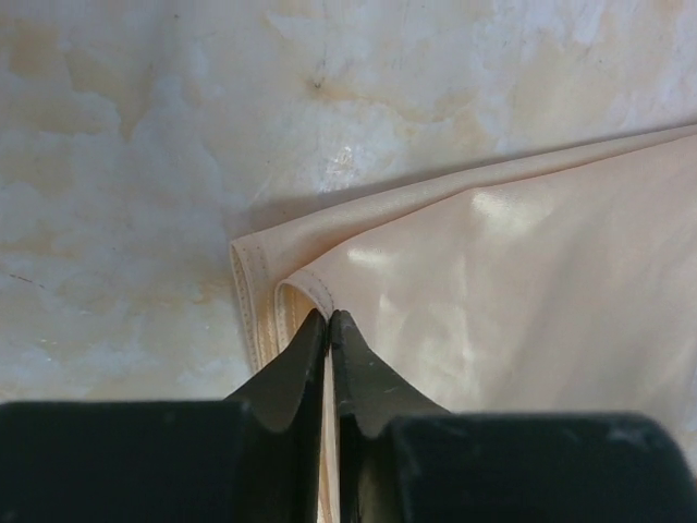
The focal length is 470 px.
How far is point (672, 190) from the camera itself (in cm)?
22.6

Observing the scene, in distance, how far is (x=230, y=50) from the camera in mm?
129

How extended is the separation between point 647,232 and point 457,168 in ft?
0.401

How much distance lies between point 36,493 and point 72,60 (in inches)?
4.68

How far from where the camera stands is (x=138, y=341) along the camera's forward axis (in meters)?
0.152

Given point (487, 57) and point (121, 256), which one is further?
point (487, 57)

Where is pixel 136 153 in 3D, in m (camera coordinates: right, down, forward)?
(-0.060, -0.030, 0.129)

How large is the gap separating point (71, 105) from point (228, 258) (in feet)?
0.203

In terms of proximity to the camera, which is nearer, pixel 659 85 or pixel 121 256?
pixel 121 256

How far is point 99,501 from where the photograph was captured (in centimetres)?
2.9

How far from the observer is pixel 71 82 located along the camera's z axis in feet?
0.382

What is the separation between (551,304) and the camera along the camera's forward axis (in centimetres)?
22.6

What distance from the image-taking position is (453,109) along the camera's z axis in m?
0.165

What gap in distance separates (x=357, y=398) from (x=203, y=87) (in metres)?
0.097

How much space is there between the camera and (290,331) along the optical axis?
0.167 meters

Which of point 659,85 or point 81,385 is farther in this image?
point 659,85

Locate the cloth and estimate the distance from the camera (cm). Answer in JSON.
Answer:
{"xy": [535, 283], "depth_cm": 21.5}

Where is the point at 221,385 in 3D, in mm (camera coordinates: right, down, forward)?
(-47, 46, 172)
